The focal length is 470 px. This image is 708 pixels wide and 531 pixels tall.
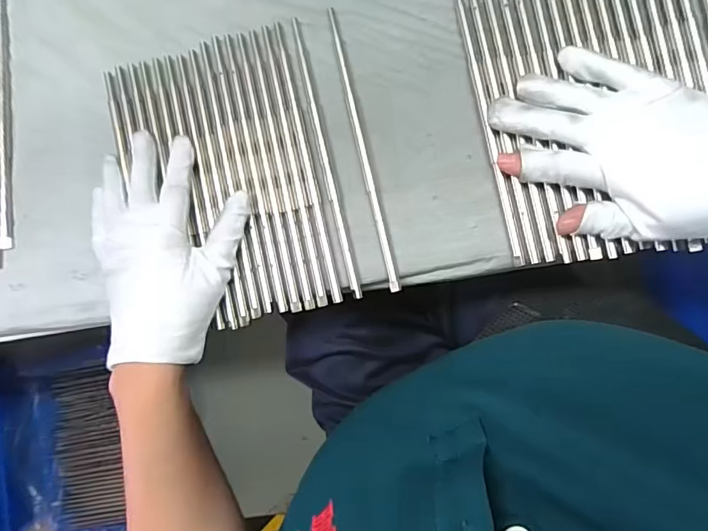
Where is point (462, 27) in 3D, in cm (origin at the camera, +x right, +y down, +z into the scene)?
(7.8, -17.0, 32.5)

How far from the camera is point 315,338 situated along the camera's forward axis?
0.481m

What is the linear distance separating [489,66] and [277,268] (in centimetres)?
20.8

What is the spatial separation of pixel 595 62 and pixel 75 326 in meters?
0.429

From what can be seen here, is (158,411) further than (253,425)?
No

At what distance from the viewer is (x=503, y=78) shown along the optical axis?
1.044 ft

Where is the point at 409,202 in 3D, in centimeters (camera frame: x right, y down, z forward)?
(4.0, -4.6, 33.7)

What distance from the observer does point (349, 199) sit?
341mm

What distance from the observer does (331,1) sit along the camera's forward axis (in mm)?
347

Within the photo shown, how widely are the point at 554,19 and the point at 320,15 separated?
0.168m

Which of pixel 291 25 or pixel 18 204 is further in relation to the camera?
pixel 18 204

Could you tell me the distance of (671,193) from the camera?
0.267m

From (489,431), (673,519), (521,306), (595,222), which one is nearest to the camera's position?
(673,519)

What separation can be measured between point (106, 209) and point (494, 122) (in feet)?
0.947

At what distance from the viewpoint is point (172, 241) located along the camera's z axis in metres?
0.332

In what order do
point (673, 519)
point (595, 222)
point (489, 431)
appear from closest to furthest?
point (673, 519), point (489, 431), point (595, 222)

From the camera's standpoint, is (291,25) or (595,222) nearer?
(595,222)

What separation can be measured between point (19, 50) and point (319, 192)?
286 mm

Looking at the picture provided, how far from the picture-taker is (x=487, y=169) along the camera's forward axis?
324mm

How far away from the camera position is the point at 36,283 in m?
0.392

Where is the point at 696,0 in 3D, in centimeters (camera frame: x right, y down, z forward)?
(22.7, -17.6, 29.5)

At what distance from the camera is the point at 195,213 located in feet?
1.180
